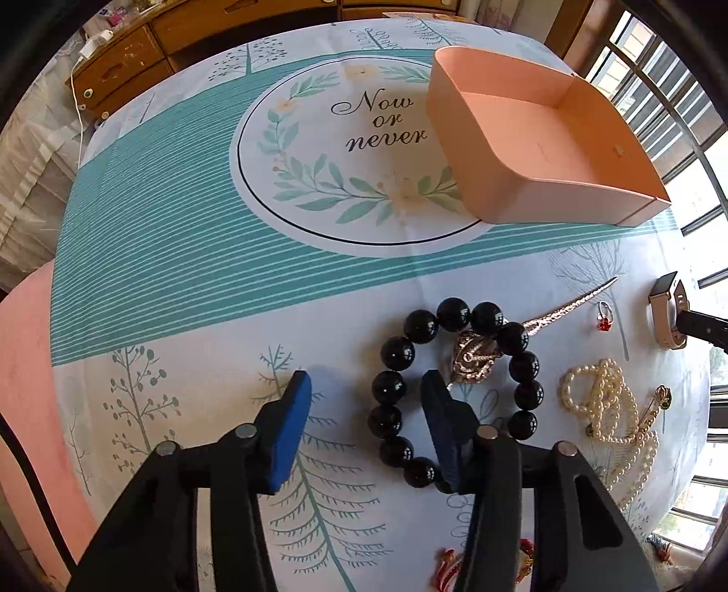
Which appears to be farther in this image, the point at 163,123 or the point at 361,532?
the point at 163,123

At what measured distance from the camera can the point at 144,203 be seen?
15.1 cm

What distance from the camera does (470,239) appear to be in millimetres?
141

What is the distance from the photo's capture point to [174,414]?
0.408ft

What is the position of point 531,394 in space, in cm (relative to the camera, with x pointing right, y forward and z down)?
(8.1, 11.1, 4.1)

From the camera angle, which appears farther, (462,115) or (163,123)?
(163,123)

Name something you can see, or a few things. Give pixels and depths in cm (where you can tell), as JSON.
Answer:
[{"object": "ring", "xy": [605, 314]}, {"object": "black bead bracelet", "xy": [391, 385]}, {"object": "pink box", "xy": [501, 182], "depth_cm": 10.8}, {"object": "tabletop", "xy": [191, 283], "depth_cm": 13.8}]

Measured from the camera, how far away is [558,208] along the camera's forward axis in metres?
0.124

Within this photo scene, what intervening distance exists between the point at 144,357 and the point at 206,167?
5.17 inches

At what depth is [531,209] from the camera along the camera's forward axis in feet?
0.409

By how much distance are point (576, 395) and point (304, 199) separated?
195 millimetres

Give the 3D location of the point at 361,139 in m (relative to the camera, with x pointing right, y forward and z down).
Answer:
(0.000, 0.155, -0.108)

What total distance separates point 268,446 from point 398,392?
62 mm

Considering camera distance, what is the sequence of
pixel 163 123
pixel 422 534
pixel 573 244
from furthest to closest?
pixel 163 123
pixel 573 244
pixel 422 534

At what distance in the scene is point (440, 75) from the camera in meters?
0.119

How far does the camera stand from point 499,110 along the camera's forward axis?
0.159 meters

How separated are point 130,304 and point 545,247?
26.4cm

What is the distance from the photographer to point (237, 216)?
0.145 m
